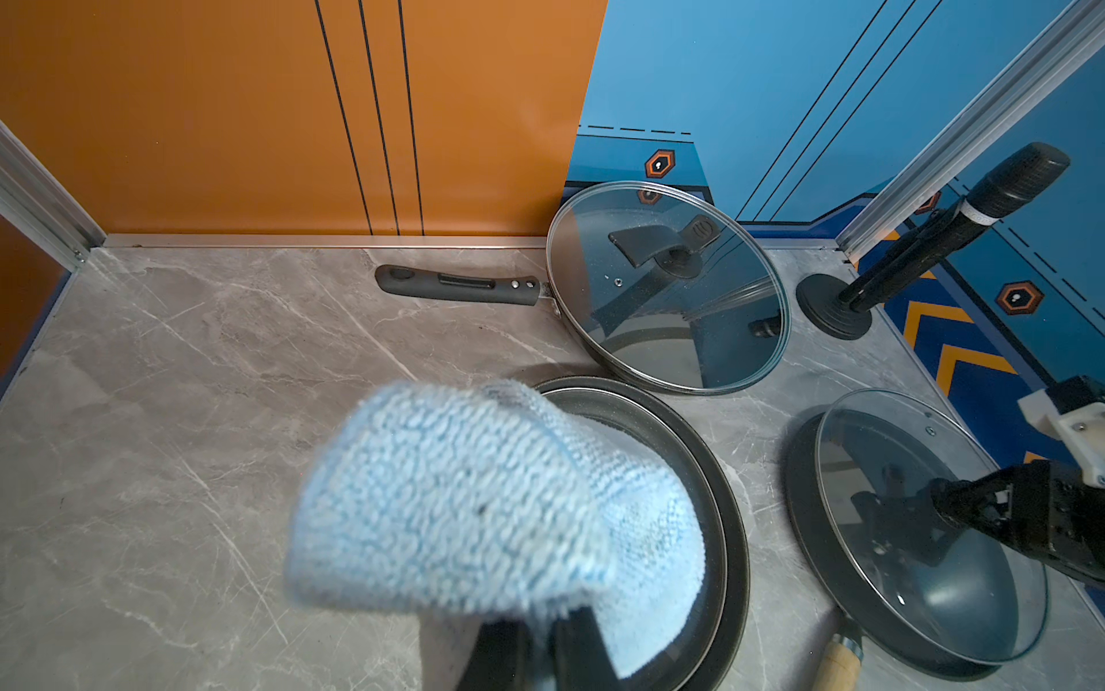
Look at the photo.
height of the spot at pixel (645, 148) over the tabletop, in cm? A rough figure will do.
About 13cm.
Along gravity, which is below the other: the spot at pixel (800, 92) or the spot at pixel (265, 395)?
The spot at pixel (265, 395).
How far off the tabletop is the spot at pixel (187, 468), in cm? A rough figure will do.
About 0cm.
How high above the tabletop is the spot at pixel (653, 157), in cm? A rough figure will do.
About 12cm.
